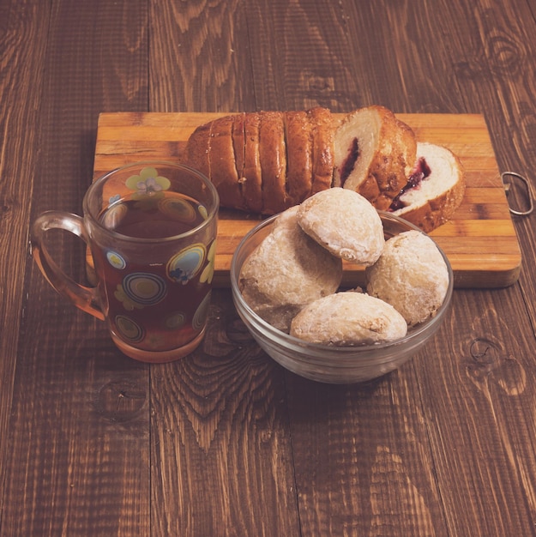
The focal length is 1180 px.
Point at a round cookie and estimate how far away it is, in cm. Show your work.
Position in the image: (287, 272)
Edges: (262, 317), (308, 236)
Size in pixels = √((308 − 262)² + (317 − 236)²) = 93 px
Real size ≈ 5.6 cm
Depth = focal length × real size / size in pixels = 1180 × 5.6 / 93 = 71.1 cm
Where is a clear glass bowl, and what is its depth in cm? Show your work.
Position in the image: (330, 354)
Edges: (234, 303), (421, 347)
Size in pixels = √((421 − 234)² + (347 − 303)²) = 192 px
Real size ≈ 11.2 cm
Depth = focal length × real size / size in pixels = 1180 × 11.2 / 192 = 68.8 cm
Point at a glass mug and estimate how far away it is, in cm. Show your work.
Position in the image: (143, 257)
Edges: (133, 165), (153, 362)
Size in pixels = √((153 − 133)² + (362 − 165)²) = 198 px
Real size ≈ 11.8 cm
Depth = focal length × real size / size in pixels = 1180 × 11.8 / 198 = 70.3 cm
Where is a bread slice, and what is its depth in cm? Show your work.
Position in the image: (374, 154)
Edges: (370, 106), (377, 208)
Size in pixels = √((377 − 370)² + (208 − 106)²) = 102 px
Real size ≈ 7.0 cm
Depth = focal length × real size / size in pixels = 1180 × 7.0 / 102 = 81.0 cm
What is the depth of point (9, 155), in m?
0.877
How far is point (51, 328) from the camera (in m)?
0.763
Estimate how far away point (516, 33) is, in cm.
103.6
